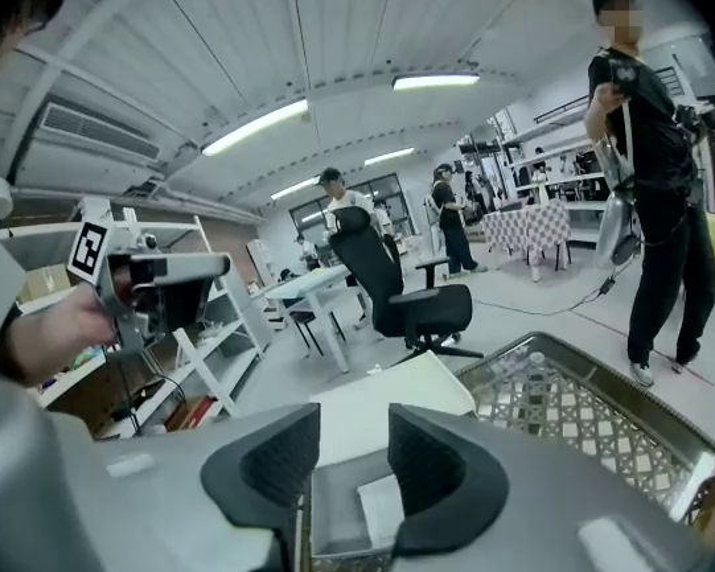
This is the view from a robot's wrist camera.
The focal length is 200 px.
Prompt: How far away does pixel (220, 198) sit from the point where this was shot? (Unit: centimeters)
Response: 351.0

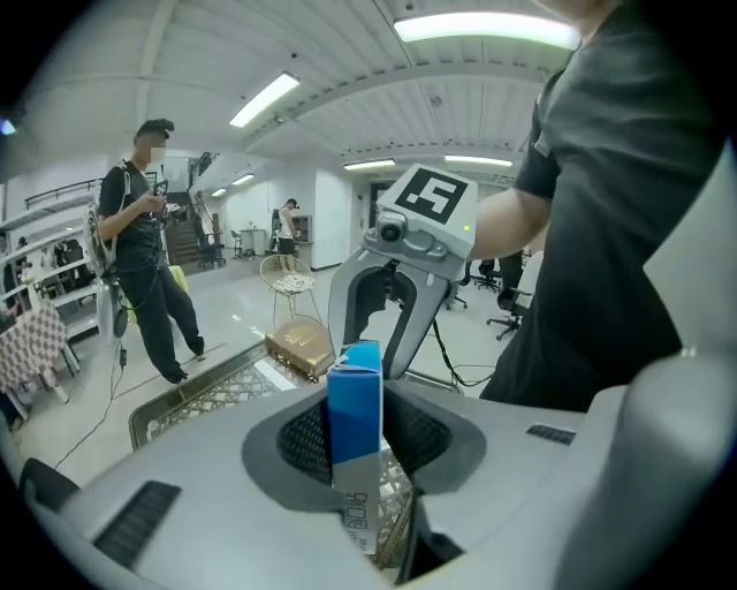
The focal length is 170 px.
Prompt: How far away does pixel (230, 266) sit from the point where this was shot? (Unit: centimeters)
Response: 352.0

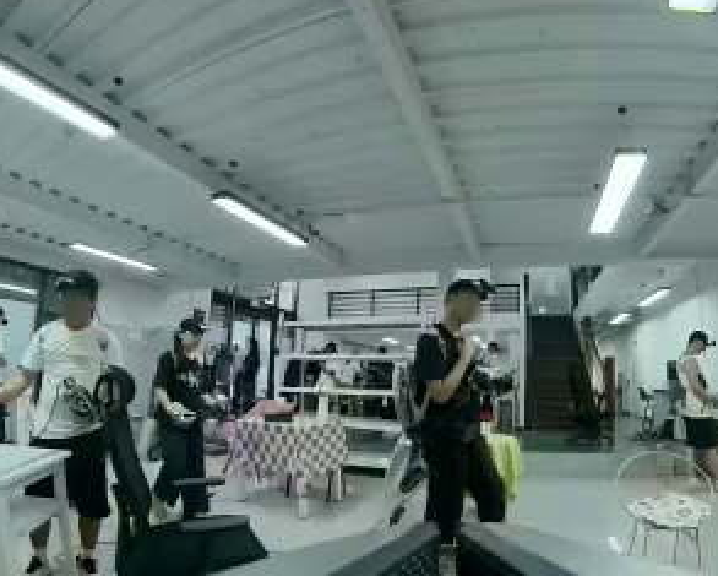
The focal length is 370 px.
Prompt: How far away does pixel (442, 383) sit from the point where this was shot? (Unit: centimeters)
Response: 177.2

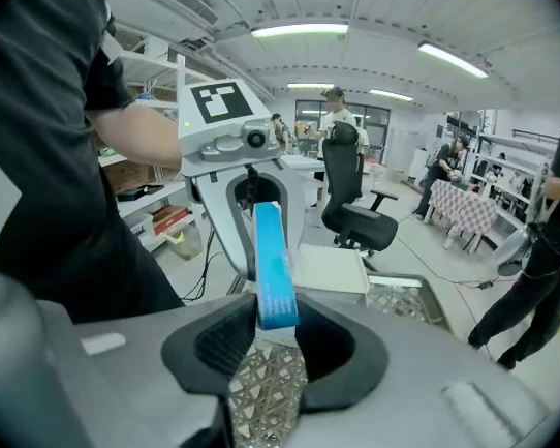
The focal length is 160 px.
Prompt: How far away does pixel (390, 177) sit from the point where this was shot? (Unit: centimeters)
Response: 459.3

